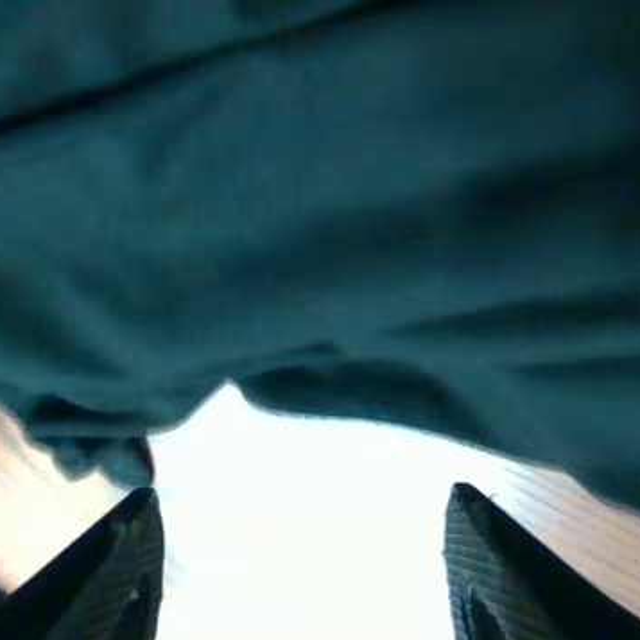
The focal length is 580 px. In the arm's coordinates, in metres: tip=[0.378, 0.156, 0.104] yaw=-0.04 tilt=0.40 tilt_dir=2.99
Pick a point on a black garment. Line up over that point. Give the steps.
Black garment: pixel (486, 221)
Going straight down, the gripper lands at: (416, 337)
Offset right in the image ≈ 0.016 m
Offset up in the image ≈ 0.037 m
Image right, in the arm's axes = (cos(yaw), sin(yaw)) = (cos(-0.04), sin(-0.04)) = (0.999, -0.040)
Image up, in the arm's axes = (-sin(yaw), cos(yaw)) = (0.040, 0.999)
Move = offset right × image right + offset up × image up = 0.016 × (0.999, -0.040) + 0.037 × (0.040, 0.999) = (0.017, 0.036) m
New position = tip + move = (0.378, 0.156) + (0.017, 0.036) = (0.395, 0.192) m
Distance to move = √(0.017² + 0.036²) = 0.040 m
Lined up before moving (within 0.02 m)? 0.040 ≥ 0.02, so no
